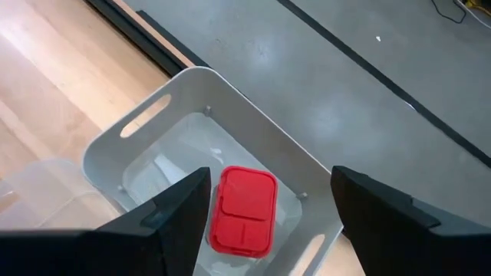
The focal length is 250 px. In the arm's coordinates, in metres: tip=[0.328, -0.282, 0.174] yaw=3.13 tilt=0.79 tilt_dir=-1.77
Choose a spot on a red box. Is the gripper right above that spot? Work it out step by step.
Red box: pixel (245, 210)
Spot straight below the gripper: (236, 209)
Gap right in the picture ~ 0.007 m
Gap up in the picture ~ 0.000 m
Picture right, in the arm's axes = (cos(yaw), sin(yaw)) = (cos(3.13), sin(3.13)) = (-1.000, 0.012)
Picture up, in the arm's axes = (-sin(yaw), cos(yaw)) = (-0.012, -1.000)
Move = gap right * picture right + gap up * picture up = 0.007 * (-1.000, 0.012) + 0.000 * (-0.012, -1.000) = (-0.007, 0.000) m
New position = tip + move = (0.328, -0.282) + (-0.007, 0.000) = (0.321, -0.282) m
Distance to move = sqrt((-0.007)**2 + 0.000**2) = 0.007 m
Lined up (within 0.02 m)? 0.007 < 0.02, so yes
